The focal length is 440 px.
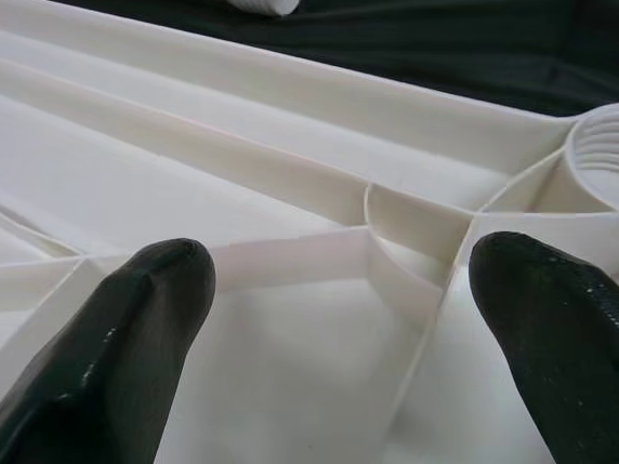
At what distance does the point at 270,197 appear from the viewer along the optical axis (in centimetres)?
17.3

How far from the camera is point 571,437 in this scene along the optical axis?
6.9cm

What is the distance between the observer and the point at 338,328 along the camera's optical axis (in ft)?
0.45

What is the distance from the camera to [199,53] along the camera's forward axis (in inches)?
8.40

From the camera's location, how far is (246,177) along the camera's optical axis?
17.6cm

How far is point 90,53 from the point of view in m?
0.24

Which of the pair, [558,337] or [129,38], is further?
[129,38]

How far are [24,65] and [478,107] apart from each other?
0.24 m

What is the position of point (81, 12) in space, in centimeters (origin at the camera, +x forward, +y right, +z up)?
(23.1, -12.4, 11.9)

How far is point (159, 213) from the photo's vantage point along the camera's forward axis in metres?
0.17

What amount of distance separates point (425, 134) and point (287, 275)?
0.265ft

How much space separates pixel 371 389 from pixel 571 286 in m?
0.06

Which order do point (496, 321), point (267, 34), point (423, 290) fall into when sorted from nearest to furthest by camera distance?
point (496, 321)
point (423, 290)
point (267, 34)

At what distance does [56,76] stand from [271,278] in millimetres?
177

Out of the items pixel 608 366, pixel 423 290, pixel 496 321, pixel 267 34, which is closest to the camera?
pixel 608 366

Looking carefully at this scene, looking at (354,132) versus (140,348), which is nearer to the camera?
(140,348)

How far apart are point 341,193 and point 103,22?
172mm

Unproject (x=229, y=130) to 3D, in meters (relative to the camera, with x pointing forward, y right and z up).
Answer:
(0.193, -0.035, 0.045)

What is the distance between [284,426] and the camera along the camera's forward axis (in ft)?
0.37

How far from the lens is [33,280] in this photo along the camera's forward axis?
5.60 inches

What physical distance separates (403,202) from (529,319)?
0.07 m

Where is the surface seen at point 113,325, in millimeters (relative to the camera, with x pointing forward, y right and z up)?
(62, -28, -13)

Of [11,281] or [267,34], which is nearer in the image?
[11,281]
